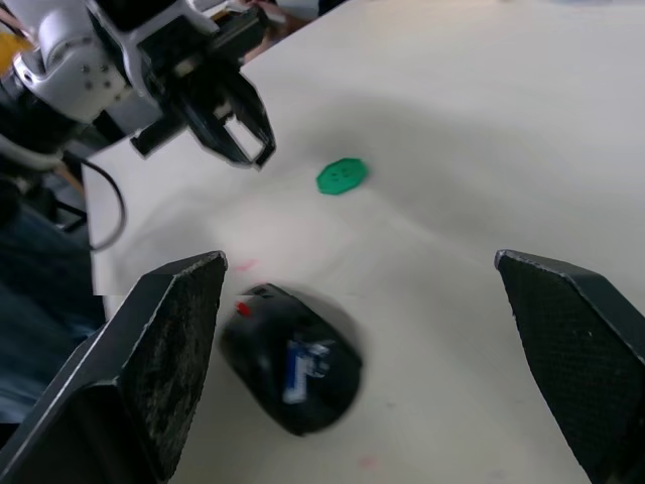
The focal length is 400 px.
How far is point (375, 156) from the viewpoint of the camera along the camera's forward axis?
358 millimetres

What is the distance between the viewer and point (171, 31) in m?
0.217

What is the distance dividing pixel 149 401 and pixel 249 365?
17.9cm

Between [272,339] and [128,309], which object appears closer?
[128,309]

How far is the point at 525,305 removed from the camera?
0.294 ft

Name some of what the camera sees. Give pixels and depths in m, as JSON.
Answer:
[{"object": "battery", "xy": [299, 368], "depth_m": 0.214}, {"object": "green disc", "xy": [342, 176], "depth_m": 0.348}]

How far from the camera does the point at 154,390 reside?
0.062 meters

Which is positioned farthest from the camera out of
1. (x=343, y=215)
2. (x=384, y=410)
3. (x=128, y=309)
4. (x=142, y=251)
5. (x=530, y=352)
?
(x=142, y=251)

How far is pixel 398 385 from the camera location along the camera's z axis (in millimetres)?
213

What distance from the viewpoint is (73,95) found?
0.270 metres

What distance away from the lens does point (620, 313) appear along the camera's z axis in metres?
0.065

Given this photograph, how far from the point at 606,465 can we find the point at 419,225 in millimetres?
223

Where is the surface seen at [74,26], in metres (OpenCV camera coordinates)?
(-0.161, -0.138, 0.254)

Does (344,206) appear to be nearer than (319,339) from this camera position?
No

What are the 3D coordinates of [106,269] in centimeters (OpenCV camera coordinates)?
(-23.0, 3.3, 41.9)

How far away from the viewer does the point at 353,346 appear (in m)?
0.241

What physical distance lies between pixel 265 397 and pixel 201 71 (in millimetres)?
189

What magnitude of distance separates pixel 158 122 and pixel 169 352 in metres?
0.215
